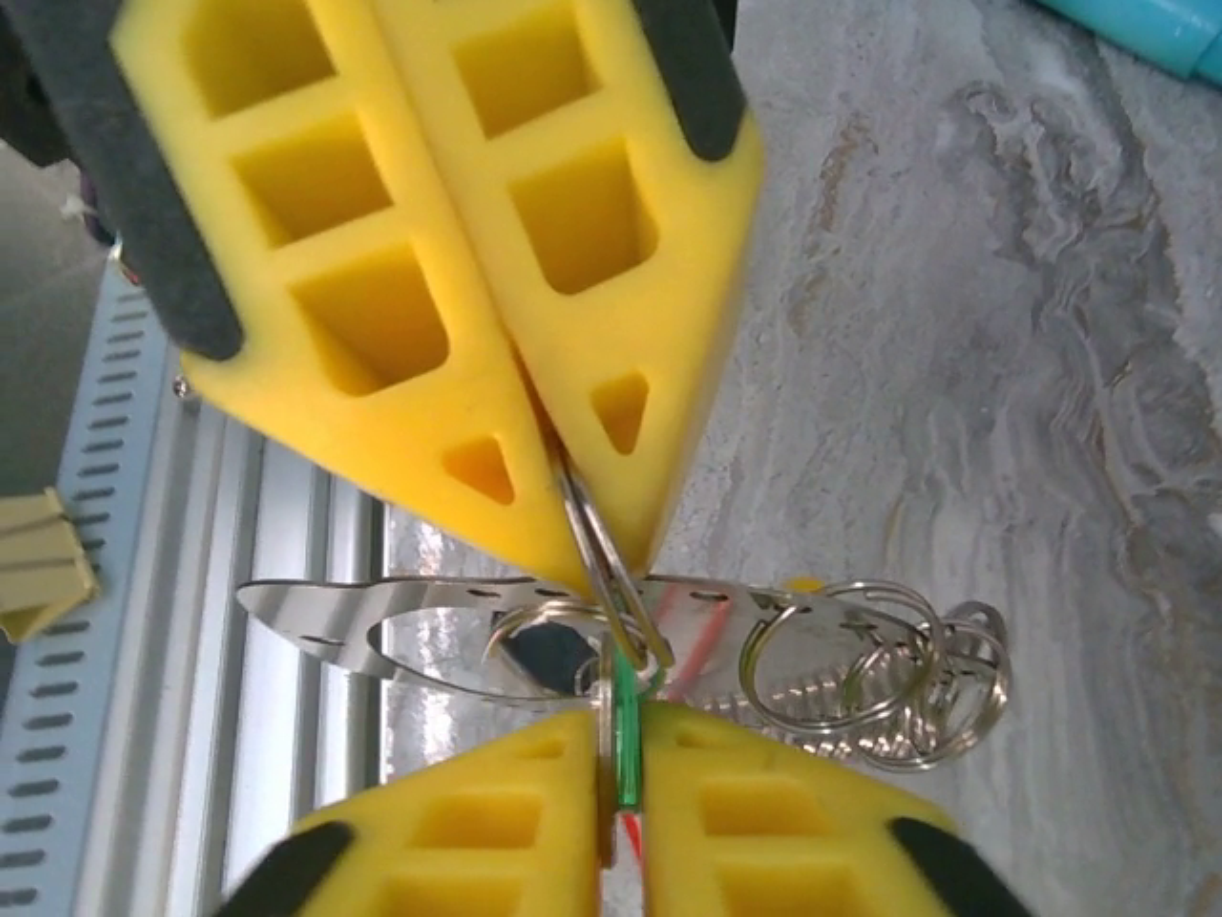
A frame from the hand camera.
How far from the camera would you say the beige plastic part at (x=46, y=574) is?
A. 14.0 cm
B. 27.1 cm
B. 27.1 cm

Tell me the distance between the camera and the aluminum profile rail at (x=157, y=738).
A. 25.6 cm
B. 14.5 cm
A. 25.6 cm

